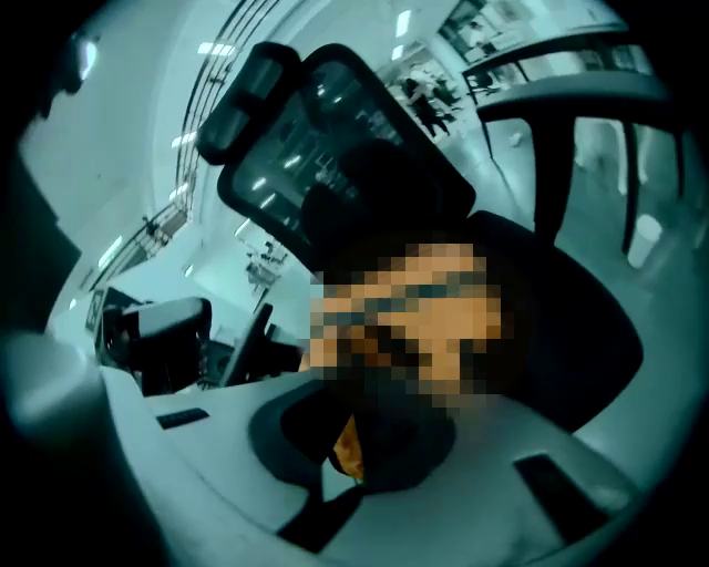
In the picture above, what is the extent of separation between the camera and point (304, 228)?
41.9 centimetres

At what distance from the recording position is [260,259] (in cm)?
550.6

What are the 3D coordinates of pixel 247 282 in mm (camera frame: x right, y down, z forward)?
(-3621, 144, 5042)

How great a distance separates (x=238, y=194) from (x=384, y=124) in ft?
1.397

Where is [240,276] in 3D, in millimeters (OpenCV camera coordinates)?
(-3837, -79, 4962)

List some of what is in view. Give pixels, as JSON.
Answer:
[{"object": "bag", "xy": [409, 305]}]

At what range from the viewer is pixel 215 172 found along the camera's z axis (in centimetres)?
225.2

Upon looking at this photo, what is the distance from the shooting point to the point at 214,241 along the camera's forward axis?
4.560 meters

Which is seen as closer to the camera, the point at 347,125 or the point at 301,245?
the point at 347,125

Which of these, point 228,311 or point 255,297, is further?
point 255,297

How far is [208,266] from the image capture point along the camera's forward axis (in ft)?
14.129

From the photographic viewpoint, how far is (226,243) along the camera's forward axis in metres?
4.851

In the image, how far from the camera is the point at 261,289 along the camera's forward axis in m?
5.312

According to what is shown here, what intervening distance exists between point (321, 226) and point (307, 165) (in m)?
0.153

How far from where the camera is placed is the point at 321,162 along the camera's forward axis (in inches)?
13.13

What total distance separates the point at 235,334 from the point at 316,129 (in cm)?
223.8

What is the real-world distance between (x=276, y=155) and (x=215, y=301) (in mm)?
2491

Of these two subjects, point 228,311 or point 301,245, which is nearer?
point 301,245
